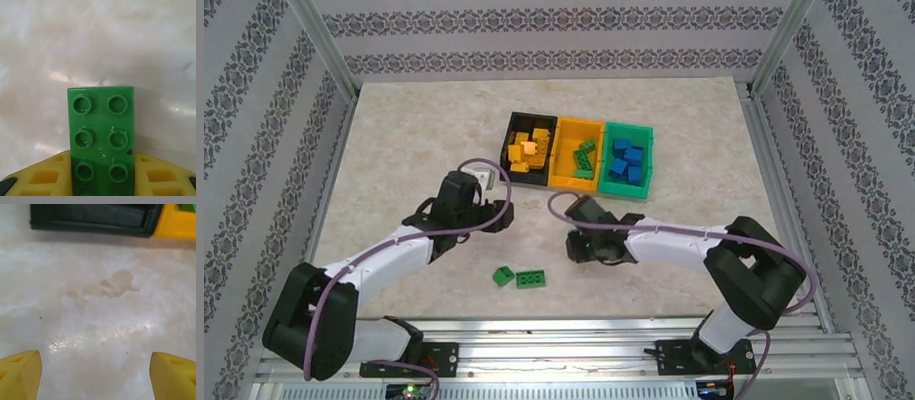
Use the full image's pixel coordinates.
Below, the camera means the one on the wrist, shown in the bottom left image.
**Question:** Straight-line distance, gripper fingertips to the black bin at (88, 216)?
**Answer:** 12.8cm

